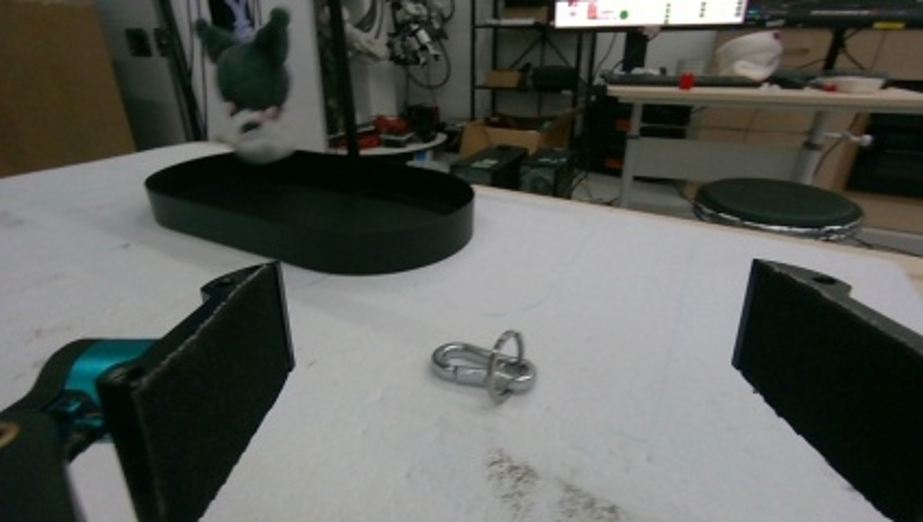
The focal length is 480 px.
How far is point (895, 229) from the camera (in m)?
2.040
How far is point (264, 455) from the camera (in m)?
0.172
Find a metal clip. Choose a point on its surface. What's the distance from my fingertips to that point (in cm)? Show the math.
Where the fingertips would meet: at (498, 287), depth ≈ 11.2 cm
Metal clip: at (501, 373), depth ≈ 20.6 cm
Forward = object depth − fingertip depth = 20.6 − 11.2 = 9.4 cm
Right of the fingertips ≈ 0.9 cm
Down from the fingertips ≈ 4.3 cm
Straight-line distance = √(forward² + right² + down²) = √(9.4² + 0.9² + 4.3²) = 10.4 cm
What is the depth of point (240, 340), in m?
0.070
